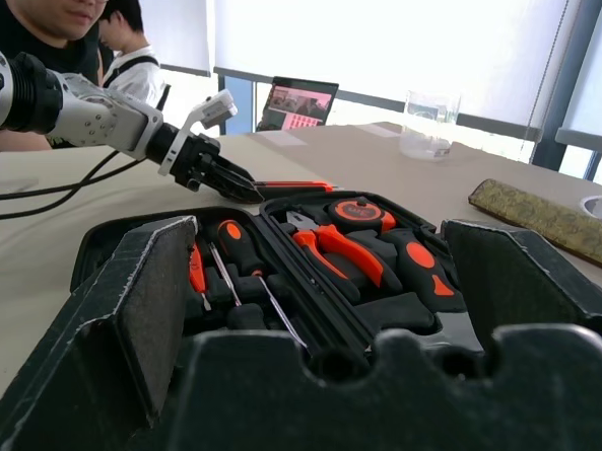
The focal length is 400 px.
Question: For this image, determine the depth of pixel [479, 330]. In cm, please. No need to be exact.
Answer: Close to 9 cm.

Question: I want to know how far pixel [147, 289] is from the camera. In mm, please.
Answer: 66 mm or so.

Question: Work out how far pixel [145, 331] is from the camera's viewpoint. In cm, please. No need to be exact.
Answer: I'd estimate 6 cm.

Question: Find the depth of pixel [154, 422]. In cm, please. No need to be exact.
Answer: Depth: 7 cm.

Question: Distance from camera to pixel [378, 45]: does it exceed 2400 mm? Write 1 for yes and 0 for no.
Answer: 0

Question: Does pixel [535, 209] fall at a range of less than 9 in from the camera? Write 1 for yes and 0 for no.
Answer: 0

